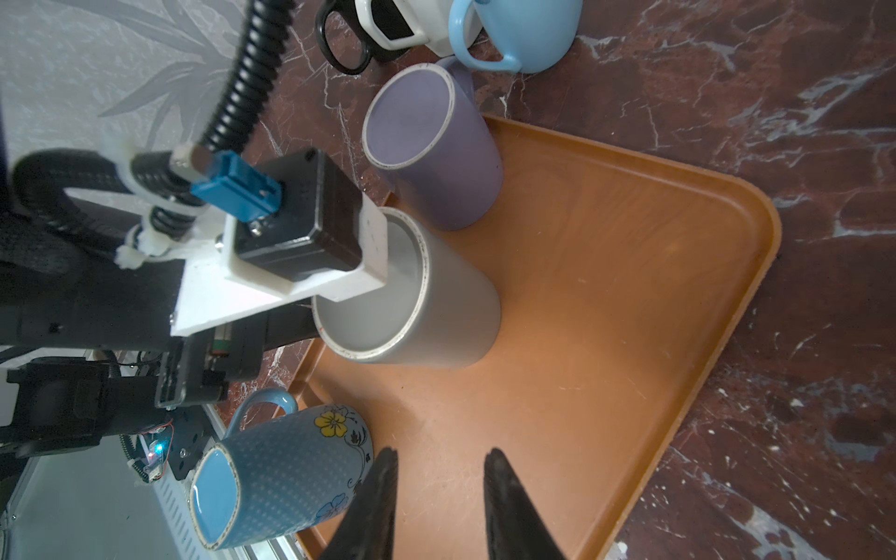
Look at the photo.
- true width of the purple mug seen at [437, 160] (cm): 8.4
- greater camera distance (the grey mug seen at [437, 300], the blue flowered mug seen at [281, 479]): blue flowered mug
